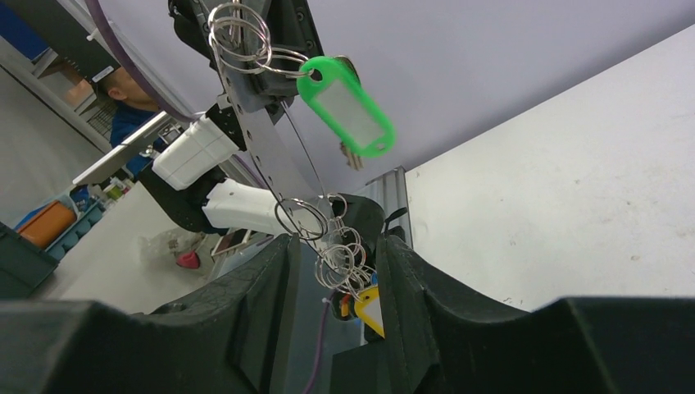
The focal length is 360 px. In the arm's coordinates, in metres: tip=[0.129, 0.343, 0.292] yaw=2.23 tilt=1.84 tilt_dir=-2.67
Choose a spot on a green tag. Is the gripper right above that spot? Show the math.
Green tag: pixel (333, 94)
Spot straight below the gripper: below the image
Gap right in the image ≈ 0.030 m
Gap up in the image ≈ 0.020 m
Image right, in the arm's axes = (cos(yaw), sin(yaw)) = (cos(2.23), sin(2.23)) = (-0.612, 0.790)
Image up, in the arm's axes = (-sin(yaw), cos(yaw)) = (-0.790, -0.612)
Move = gap right · image right + gap up · image up = 0.030 · (-0.612, 0.790) + 0.020 · (-0.790, -0.612) = (-0.034, 0.011) m
Target = tip + move = (0.129, 0.343) + (-0.034, 0.011) = (0.095, 0.354) m
Length of the move = √((-0.034)² + 0.011²) = 0.036 m
Lined up (within 0.02 m)? 0.036 ≥ 0.02, so no
